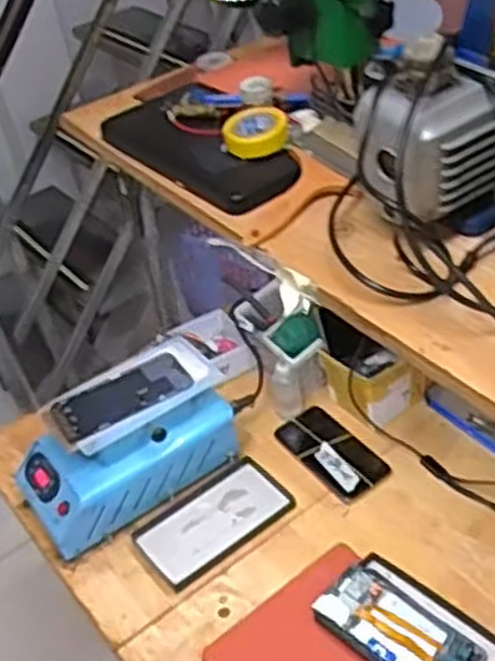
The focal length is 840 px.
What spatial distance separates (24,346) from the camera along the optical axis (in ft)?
5.78

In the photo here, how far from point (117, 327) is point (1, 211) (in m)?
0.52

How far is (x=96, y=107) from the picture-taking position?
3.195ft

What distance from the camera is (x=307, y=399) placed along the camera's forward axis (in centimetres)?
111.0

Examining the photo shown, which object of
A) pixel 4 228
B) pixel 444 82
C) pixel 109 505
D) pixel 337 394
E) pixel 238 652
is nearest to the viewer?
pixel 444 82

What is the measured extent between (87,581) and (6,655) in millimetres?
813

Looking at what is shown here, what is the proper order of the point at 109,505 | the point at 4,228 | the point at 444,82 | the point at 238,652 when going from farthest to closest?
the point at 4,228, the point at 109,505, the point at 238,652, the point at 444,82

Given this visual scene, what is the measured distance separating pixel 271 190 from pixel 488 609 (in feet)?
1.59

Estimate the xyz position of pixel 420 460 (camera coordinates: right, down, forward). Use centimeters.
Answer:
(21.1, 15.8, 102.3)

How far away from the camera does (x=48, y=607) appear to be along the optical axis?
169.4cm

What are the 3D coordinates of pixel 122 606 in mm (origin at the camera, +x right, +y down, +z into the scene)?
(-132, 295, 941)

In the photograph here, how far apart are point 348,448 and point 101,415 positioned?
306 millimetres

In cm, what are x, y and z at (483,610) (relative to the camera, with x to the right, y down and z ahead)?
(24.4, 28.9, 87.4)

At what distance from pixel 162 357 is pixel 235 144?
320 mm

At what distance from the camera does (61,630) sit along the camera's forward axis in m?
1.58

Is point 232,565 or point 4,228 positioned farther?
point 4,228

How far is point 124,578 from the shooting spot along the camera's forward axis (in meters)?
0.97

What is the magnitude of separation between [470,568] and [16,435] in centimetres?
62.1

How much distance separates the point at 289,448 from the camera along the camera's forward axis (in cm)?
108.3

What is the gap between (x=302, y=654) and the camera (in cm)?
86.5

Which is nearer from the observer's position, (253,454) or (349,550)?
(349,550)

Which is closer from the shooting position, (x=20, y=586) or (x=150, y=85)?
(x=150, y=85)

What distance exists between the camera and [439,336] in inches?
24.62
